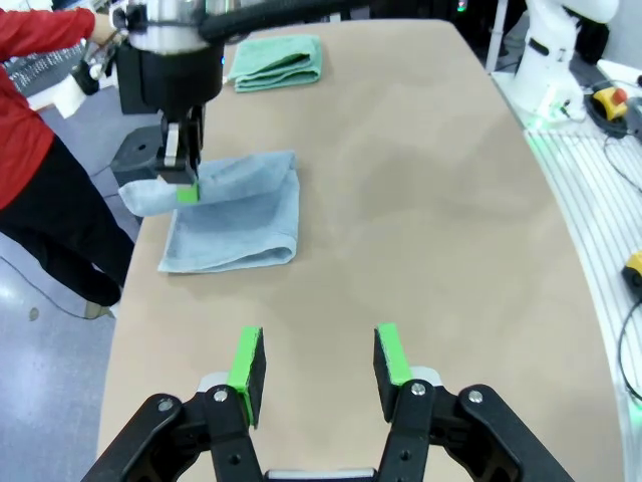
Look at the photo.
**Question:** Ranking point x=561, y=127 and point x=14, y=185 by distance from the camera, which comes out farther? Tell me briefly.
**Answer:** When point x=561, y=127 and point x=14, y=185 are compared by camera distance, the farther is point x=561, y=127.

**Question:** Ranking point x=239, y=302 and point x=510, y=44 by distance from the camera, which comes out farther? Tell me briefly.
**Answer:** When point x=239, y=302 and point x=510, y=44 are compared by camera distance, the farther is point x=510, y=44.

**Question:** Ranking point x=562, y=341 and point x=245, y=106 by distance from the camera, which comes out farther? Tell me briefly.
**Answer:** When point x=562, y=341 and point x=245, y=106 are compared by camera distance, the farther is point x=245, y=106.

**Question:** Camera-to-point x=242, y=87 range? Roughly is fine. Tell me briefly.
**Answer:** The camera sees point x=242, y=87 at a depth of 0.64 m.

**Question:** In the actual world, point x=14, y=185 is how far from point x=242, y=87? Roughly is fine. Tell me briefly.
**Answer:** The Euclidean distance from point x=14, y=185 to point x=242, y=87 measures 0.55 m.

